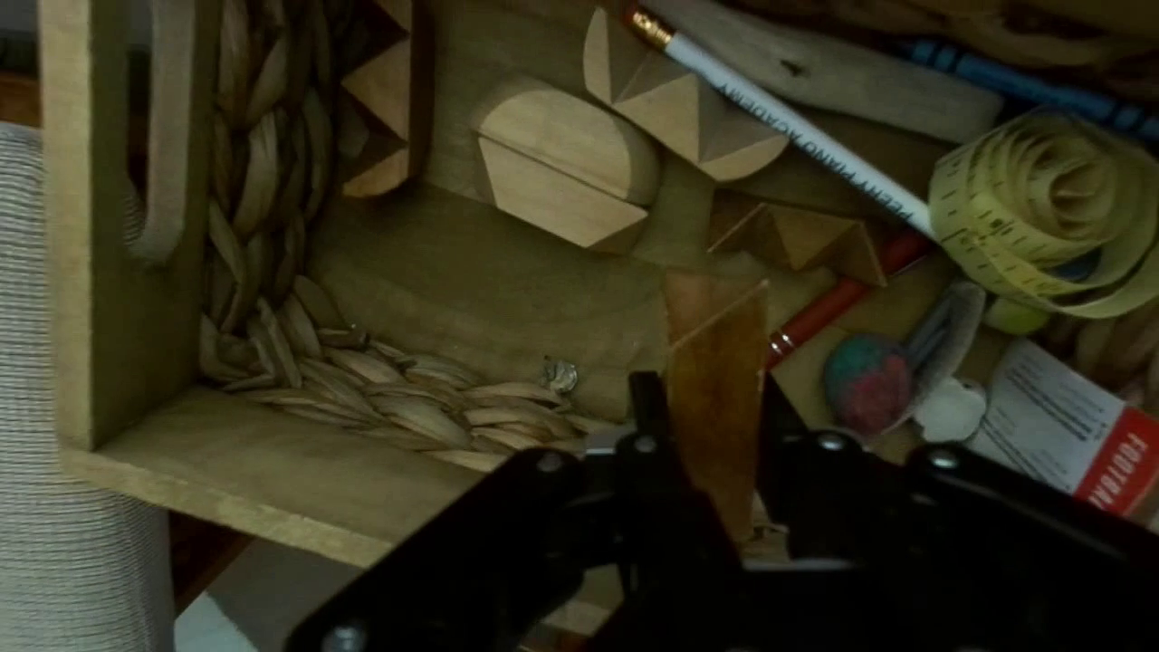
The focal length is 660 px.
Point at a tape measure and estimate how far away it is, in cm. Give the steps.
Pixel: (1031, 216)
Edge pixels: (1034, 307), (1053, 112)
Span in the image = sqrt((1053 - 1034)**2 + (307 - 112)**2) = 196 px
Actual span ~ 5.6 cm
Distance from the camera = focal length * actual span / span in the image = 660 * 5.6 / 196 = 18.9 cm
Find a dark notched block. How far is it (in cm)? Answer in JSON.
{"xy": [805, 237], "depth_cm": 22.7}
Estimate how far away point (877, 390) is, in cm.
23.8
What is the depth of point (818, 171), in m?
0.235
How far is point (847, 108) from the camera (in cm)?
21.9
